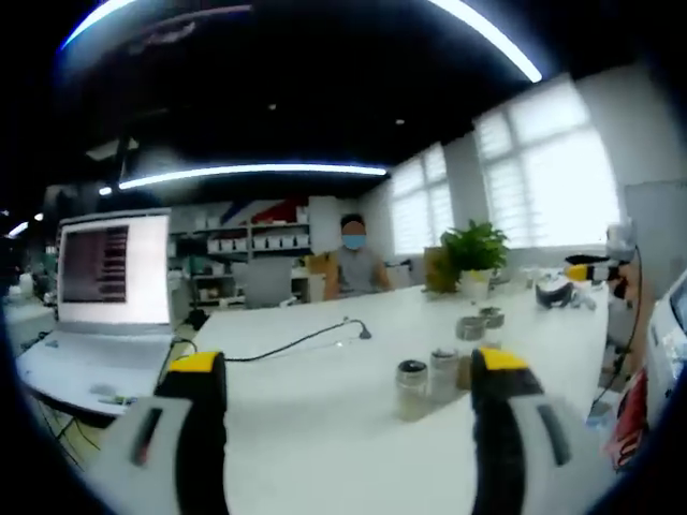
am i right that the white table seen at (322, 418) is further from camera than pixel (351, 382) No.
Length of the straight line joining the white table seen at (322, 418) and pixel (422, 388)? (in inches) 6.2 inches.
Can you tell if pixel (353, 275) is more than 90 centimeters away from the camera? Yes.
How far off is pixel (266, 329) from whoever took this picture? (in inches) 28.9 inches.
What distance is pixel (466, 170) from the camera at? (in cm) 266.1 centimeters.
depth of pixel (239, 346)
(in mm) 569 millimeters.
